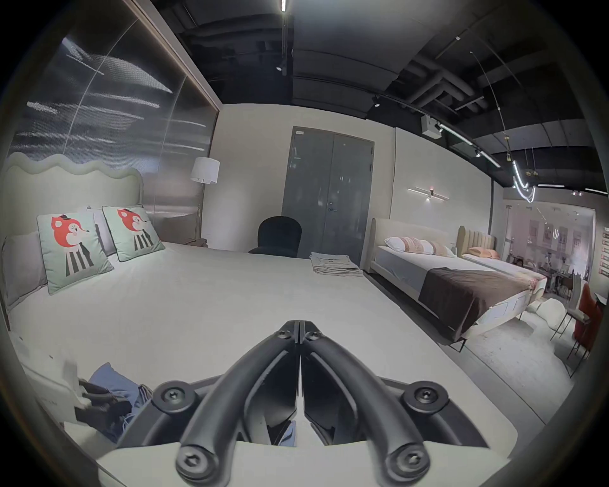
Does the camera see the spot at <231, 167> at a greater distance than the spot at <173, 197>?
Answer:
yes
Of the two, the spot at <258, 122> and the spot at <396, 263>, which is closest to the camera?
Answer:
the spot at <396, 263>
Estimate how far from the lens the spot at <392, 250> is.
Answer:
approximately 2.40 m
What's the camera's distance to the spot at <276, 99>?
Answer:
approximately 2.43 m
